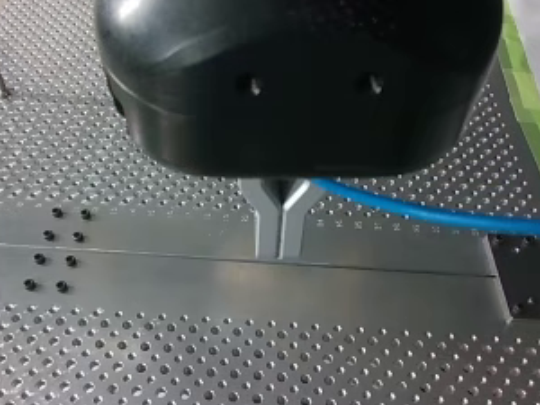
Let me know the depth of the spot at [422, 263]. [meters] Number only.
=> 0.553
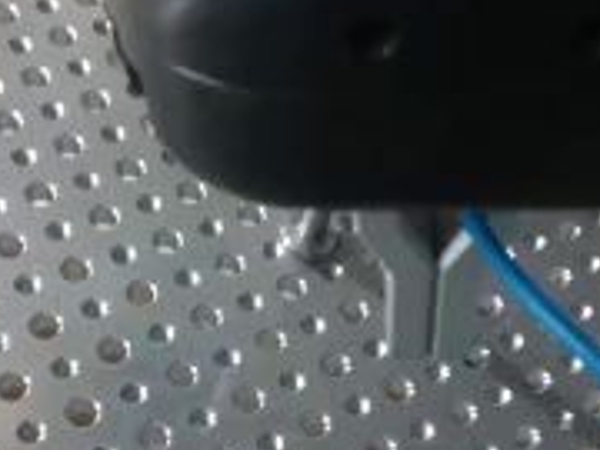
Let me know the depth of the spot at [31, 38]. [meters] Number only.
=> 0.343
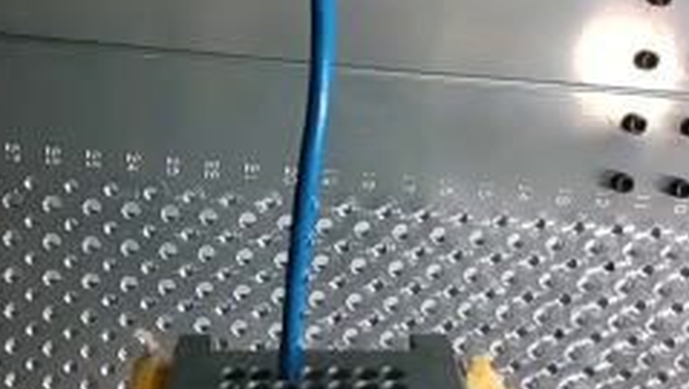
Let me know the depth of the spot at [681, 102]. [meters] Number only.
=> 0.444
